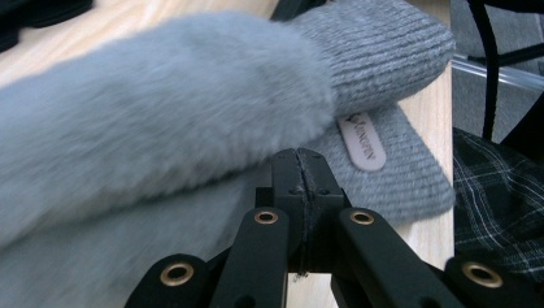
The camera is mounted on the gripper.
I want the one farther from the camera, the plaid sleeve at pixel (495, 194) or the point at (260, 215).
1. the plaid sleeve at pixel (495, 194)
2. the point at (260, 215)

1. the plaid sleeve at pixel (495, 194)

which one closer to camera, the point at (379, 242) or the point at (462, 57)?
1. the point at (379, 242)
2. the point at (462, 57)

1. the point at (379, 242)

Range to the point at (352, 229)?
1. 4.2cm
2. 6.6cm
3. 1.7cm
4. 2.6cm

2. 6.6cm

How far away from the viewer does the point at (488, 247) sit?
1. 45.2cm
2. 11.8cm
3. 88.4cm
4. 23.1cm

4. 23.1cm

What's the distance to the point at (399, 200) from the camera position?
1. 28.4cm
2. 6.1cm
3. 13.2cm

3. 13.2cm

